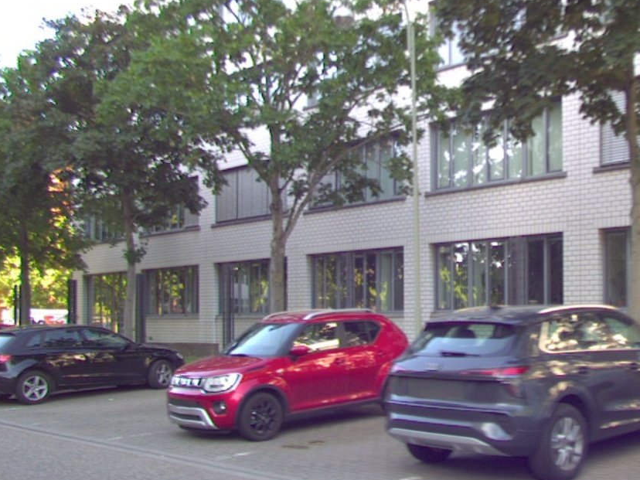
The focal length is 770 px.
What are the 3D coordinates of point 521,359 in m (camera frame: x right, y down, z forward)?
(1.72, 0.99, 6.36)

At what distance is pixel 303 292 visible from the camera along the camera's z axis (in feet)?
88.0

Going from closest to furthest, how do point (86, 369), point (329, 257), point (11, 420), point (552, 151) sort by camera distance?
1. point (11, 420)
2. point (86, 369)
3. point (552, 151)
4. point (329, 257)

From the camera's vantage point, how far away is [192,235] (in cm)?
3230

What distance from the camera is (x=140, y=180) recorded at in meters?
22.4

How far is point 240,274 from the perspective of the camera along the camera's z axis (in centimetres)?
3015

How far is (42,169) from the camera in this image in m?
22.5

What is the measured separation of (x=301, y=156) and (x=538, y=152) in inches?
281

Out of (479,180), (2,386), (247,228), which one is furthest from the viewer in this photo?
(247,228)

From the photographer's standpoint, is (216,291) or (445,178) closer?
(445,178)

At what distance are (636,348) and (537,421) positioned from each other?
184cm

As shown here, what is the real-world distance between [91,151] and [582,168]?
1258 centimetres

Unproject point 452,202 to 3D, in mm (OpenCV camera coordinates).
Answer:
(3848, -1069, 22094)

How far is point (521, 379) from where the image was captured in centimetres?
635

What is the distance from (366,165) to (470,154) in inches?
123

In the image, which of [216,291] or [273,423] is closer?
[273,423]

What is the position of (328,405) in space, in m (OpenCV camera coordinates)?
(0.14, 2.19, 10.45)

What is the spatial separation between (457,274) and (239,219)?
428 inches

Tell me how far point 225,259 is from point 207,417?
20989 mm

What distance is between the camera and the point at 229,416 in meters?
9.50

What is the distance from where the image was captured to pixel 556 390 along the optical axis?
619 cm

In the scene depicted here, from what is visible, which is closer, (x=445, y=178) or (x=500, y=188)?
(x=500, y=188)

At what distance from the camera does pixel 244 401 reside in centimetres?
964
